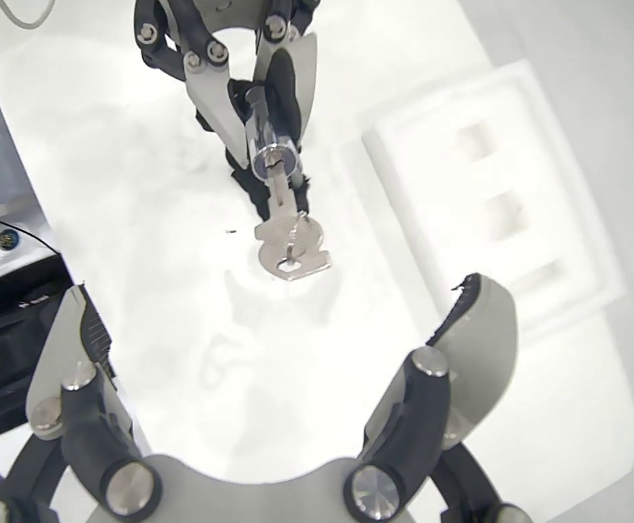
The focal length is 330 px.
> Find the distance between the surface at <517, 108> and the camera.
The camera sees the surface at <517, 108> at a depth of 16 inches.
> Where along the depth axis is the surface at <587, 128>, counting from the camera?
The surface at <587, 128> lies at roughly 44 inches from the camera.
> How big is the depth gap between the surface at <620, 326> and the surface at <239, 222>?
Measured from the camera, the surface at <620, 326> sits behind the surface at <239, 222> by 29 inches.
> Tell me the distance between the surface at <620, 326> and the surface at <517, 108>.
The estimated distance from the surface at <517, 108> to the surface at <620, 326> is 44 inches.
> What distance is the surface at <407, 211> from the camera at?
The surface at <407, 211> has a depth from the camera of 16 inches.
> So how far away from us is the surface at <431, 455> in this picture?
The surface at <431, 455> has a depth from the camera of 3 inches.
